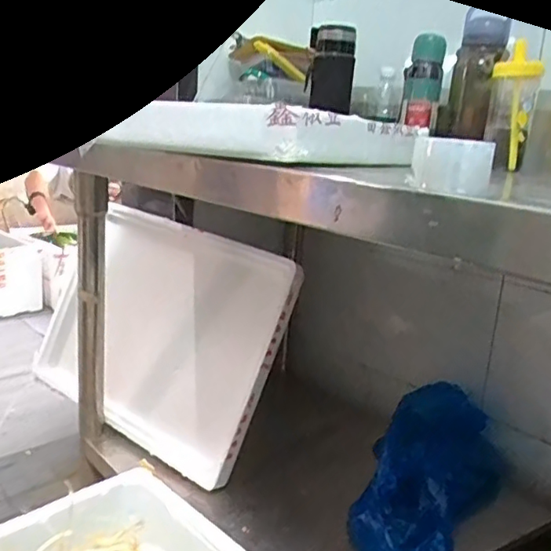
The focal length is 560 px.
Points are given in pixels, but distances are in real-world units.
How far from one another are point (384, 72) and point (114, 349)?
778mm

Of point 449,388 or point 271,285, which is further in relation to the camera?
point 449,388

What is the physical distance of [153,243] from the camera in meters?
1.19

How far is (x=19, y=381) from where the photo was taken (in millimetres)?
1676

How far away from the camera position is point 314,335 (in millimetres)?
1444

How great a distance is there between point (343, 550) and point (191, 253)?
0.61 meters

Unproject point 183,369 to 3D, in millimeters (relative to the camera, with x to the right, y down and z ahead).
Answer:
(-183, 186, 1113)

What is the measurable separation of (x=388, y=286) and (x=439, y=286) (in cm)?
13.7

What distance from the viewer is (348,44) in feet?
3.21

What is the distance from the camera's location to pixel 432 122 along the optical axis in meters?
1.03

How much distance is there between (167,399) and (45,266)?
142.7cm

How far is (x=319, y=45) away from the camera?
3.290 ft

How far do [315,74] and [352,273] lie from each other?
0.47 meters

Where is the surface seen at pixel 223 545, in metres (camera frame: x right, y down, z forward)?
(-0.067, 0.347, 0.722)

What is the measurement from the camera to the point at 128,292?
1.20 m

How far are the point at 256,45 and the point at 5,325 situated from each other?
64.48 inches

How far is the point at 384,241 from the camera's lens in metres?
0.48

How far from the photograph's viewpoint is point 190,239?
3.753ft

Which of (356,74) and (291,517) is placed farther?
(356,74)

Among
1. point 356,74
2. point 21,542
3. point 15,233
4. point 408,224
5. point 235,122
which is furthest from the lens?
point 15,233

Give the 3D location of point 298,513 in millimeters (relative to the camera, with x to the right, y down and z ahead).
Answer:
(42, 428, 1007)

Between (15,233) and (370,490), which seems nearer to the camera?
(370,490)

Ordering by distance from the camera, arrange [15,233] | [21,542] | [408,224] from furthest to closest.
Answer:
[15,233] > [21,542] > [408,224]
